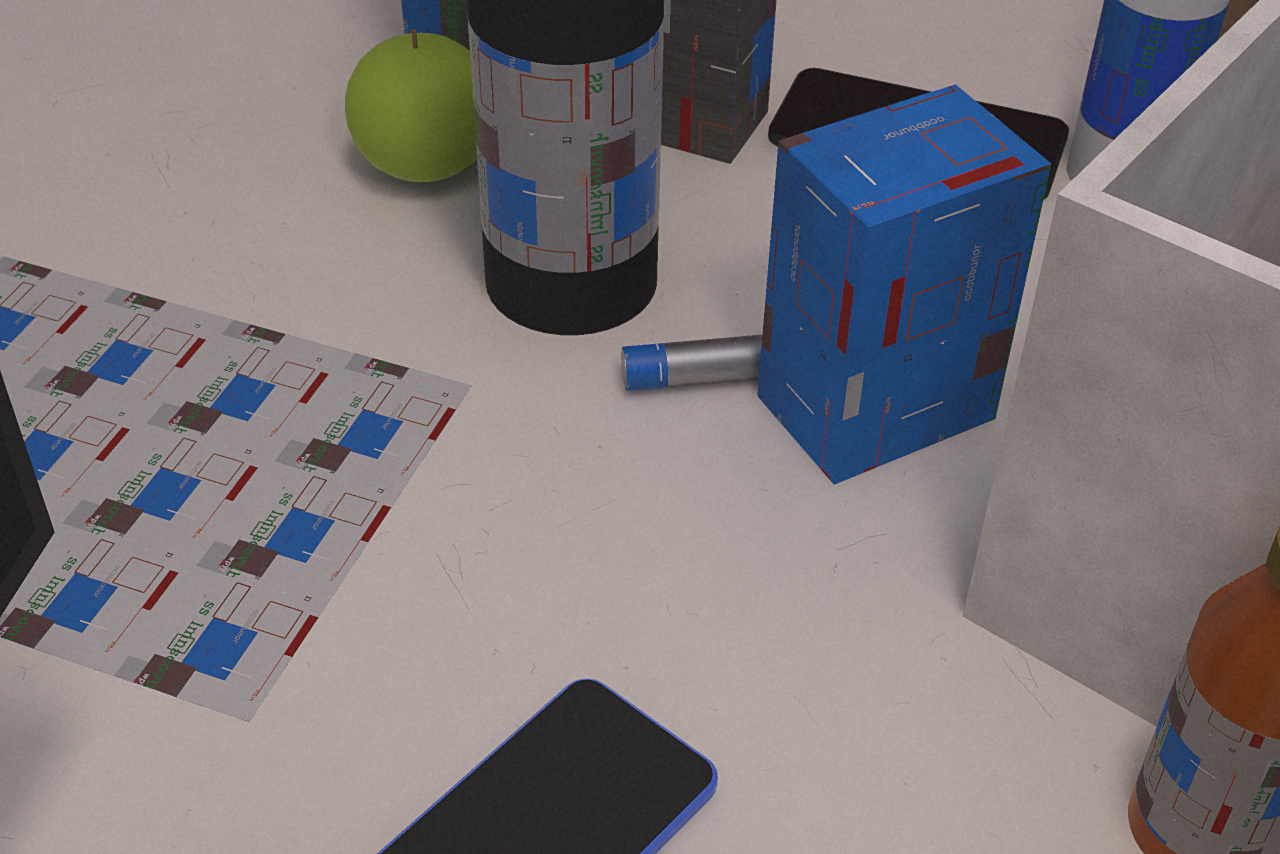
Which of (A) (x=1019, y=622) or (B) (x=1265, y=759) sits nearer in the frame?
(B) (x=1265, y=759)

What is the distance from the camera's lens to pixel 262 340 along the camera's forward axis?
843mm

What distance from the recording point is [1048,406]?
24.65 inches

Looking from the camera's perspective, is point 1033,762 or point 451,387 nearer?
point 1033,762

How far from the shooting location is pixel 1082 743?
26.72 inches

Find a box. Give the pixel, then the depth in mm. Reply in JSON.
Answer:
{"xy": [896, 277], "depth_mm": 704}

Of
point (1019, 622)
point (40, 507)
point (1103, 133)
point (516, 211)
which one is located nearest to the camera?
point (40, 507)

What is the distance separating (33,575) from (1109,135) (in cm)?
57.6

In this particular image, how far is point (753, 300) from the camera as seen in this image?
86.9 cm

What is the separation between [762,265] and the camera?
2.919ft

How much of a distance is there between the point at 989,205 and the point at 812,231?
0.07 metres

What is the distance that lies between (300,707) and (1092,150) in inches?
20.21

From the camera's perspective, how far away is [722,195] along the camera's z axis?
0.93 m

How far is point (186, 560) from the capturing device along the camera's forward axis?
0.74 m

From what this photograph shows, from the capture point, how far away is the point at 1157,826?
62.9 cm

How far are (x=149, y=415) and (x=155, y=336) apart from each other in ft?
0.18

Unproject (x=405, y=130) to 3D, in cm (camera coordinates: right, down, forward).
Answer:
(-12.1, -15.3, 88.7)

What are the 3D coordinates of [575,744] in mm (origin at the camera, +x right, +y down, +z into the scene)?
(-25, 123, 666)
